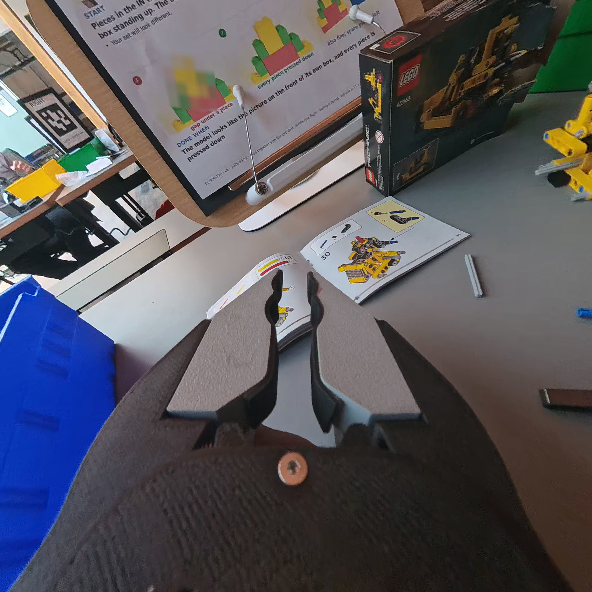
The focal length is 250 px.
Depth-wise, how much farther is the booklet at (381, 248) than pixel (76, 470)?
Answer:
The booklet at (381, 248) sits 6.8 cm further back.
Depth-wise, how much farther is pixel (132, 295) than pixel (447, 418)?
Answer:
Pixel (132, 295) sits 28.9 cm further back.
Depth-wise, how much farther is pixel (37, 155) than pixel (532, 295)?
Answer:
Pixel (37, 155) sits 335.4 cm further back.
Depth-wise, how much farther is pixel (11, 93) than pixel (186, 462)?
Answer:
Pixel (11, 93) sits 384.4 cm further back.
